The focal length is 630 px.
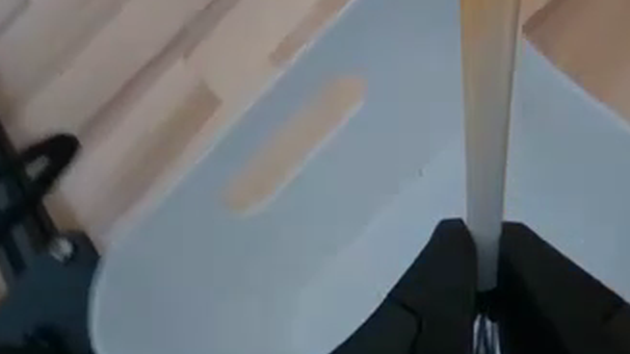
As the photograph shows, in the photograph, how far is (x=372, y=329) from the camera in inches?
2.67

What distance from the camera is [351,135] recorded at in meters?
0.254

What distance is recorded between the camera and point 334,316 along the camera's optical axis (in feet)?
0.771

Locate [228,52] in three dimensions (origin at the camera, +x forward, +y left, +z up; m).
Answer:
(0.311, 0.040, 0.060)

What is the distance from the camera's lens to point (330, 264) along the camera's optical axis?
9.58 inches

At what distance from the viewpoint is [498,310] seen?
9.0 cm

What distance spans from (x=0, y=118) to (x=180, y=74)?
0.124 metres

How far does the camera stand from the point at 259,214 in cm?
25.9

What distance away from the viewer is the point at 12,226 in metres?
0.318

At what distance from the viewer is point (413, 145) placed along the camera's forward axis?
9.44 inches

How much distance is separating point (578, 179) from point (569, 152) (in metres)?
0.011

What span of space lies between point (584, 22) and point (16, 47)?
1.085 feet

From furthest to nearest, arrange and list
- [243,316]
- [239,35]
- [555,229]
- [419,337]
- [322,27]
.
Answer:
1. [239,35]
2. [322,27]
3. [243,316]
4. [555,229]
5. [419,337]

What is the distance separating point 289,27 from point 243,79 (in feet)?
0.106

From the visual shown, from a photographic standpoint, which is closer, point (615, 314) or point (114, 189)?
point (615, 314)

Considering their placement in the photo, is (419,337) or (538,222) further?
(538,222)

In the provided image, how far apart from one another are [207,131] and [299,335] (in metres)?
0.109

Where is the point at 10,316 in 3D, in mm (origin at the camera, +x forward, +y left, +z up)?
(288, 123, -57)

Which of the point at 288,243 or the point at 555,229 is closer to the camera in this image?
the point at 555,229

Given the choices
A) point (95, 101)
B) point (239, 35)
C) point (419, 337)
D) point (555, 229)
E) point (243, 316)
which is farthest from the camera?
point (95, 101)

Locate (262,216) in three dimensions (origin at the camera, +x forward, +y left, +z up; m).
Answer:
(0.259, 0.019, -0.016)

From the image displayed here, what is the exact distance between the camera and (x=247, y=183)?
0.264 meters

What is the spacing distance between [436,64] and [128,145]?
0.161 meters
